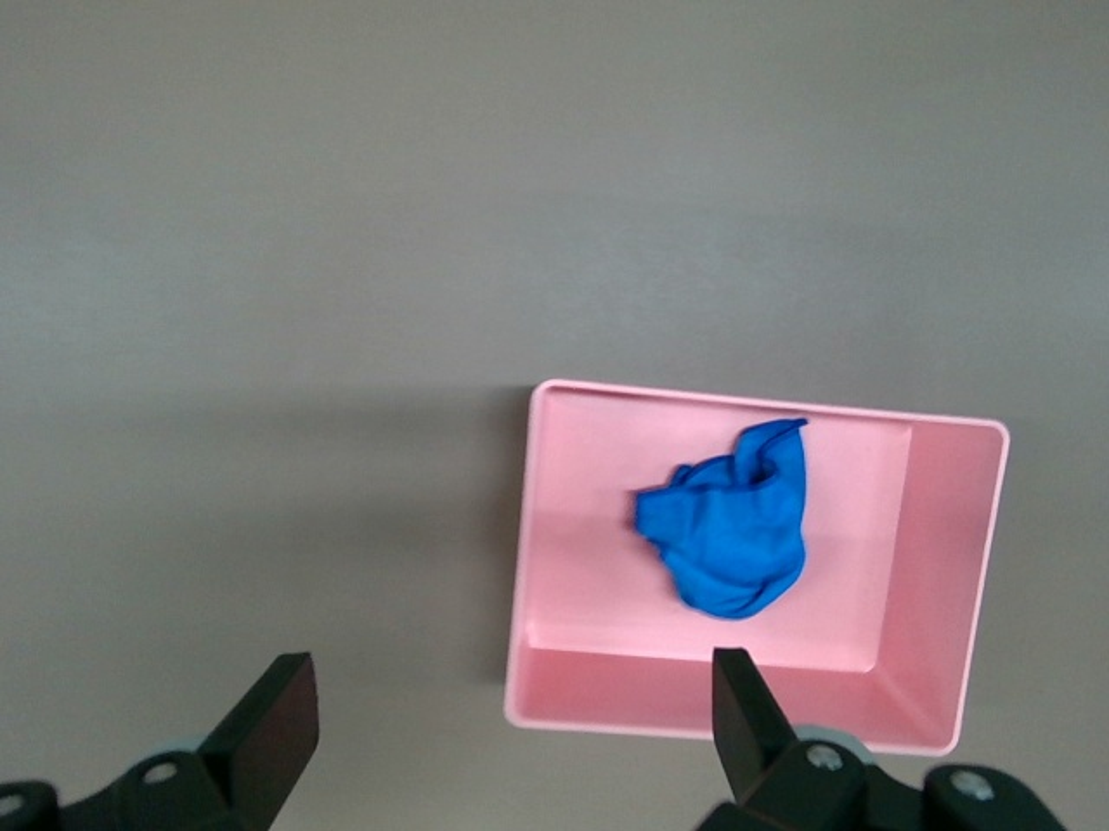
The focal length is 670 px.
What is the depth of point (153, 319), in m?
0.525
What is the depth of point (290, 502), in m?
0.544
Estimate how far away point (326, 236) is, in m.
0.520
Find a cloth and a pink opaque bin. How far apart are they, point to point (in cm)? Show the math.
Cloth: pixel (721, 527), depth: about 50.2 cm
Pink opaque bin: pixel (860, 650), depth: about 56.8 cm
Gap in the image plane: about 17.8 cm
Depth gap = 56.8 - 50.2 = 6.6 cm
Straight-line distance = sqrt(gap in the image plane^2 + depth gap^2) = sqrt(17.8^2 + 6.6^2) = 19.0 cm
